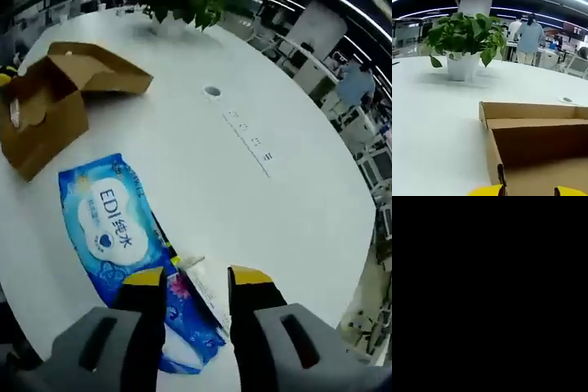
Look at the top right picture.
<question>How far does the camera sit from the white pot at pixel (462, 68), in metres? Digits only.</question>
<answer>0.590</answer>
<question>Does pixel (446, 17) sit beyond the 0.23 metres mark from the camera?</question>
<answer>yes</answer>
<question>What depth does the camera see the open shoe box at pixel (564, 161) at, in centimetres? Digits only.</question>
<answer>24.5</answer>
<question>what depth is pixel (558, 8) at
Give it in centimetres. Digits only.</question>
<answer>398.6</answer>
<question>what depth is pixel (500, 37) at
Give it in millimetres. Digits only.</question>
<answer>592</answer>
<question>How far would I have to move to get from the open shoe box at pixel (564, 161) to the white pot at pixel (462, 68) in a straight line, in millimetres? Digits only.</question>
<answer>504</answer>
